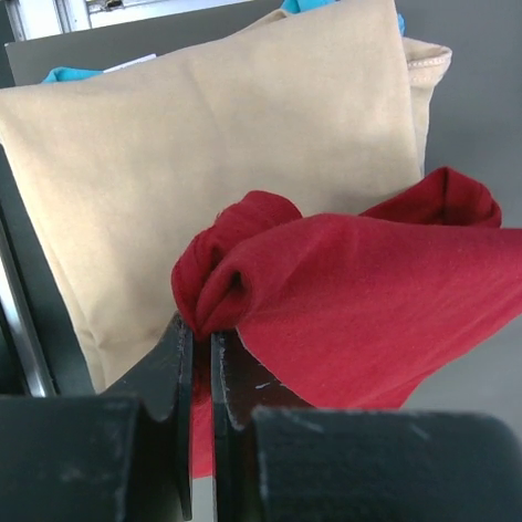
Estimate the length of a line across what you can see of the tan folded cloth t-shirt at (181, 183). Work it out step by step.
Actual size ≈ 24.3 cm
Opposite edges: (40, 241), (441, 79)
Apparent size = √((441 - 40)² + (241 - 79)²) = 432 px
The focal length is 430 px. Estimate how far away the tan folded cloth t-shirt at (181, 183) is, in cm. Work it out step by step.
Depth = focal length · actual size / apparent size = 430 · 24.3 / 432 = 24.2 cm
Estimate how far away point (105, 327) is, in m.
0.256
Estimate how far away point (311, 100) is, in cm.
23.5
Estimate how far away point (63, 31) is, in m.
0.276
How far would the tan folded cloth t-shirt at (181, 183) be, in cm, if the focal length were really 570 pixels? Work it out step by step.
Depth = focal length · actual size / apparent size = 570 · 24.3 / 432 = 32.1 cm
